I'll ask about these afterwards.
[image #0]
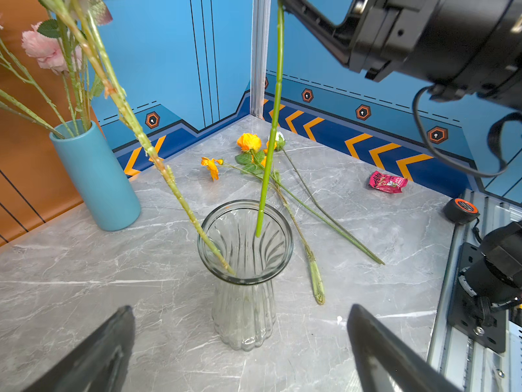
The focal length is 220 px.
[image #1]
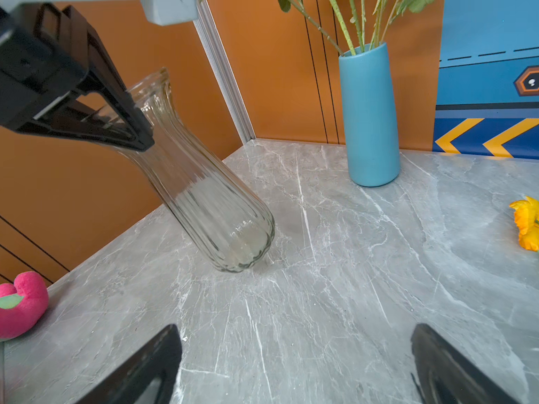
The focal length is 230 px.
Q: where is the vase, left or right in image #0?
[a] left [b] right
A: [a]
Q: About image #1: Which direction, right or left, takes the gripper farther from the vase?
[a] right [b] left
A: [b]
